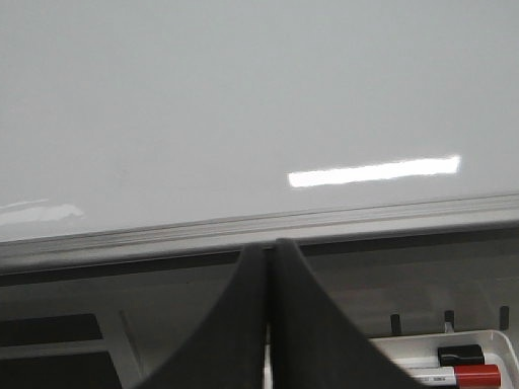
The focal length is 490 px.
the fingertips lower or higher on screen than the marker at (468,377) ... Higher.
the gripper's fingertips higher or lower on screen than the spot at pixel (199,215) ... Lower.
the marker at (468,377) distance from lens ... 35.8 cm.
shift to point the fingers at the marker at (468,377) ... Right 14.3 cm; down 21.2 cm.
